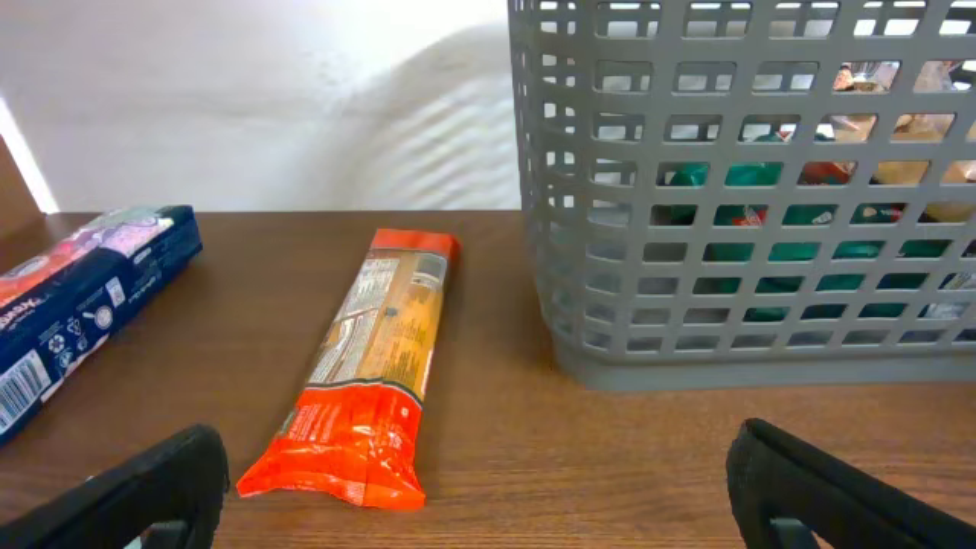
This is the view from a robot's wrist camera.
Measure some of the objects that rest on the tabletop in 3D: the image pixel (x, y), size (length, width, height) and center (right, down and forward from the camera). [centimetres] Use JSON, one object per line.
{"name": "orange plastic food package", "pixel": [349, 435], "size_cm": [26.4, 9.5, 3.9], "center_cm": [-8.0, 4.5, 37.3]}

